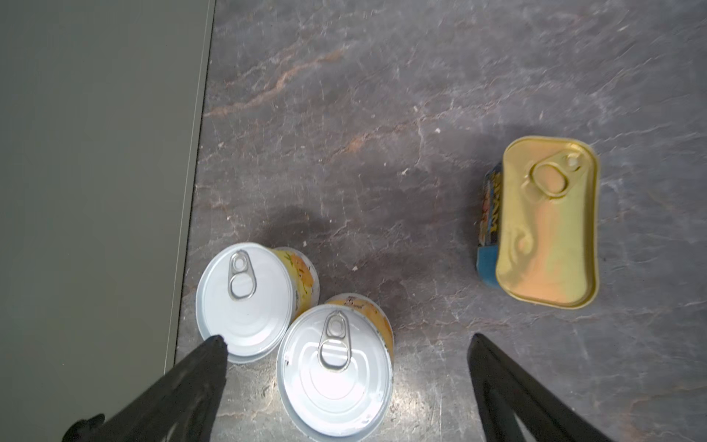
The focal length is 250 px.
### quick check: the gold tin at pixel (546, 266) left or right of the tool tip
Right!

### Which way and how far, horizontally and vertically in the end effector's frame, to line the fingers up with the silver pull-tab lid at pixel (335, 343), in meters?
Go 0.006 m left and 0.053 m down.

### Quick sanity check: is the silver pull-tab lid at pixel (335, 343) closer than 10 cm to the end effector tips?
Yes

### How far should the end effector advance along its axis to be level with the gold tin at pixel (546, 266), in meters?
Looks like 0.060 m.

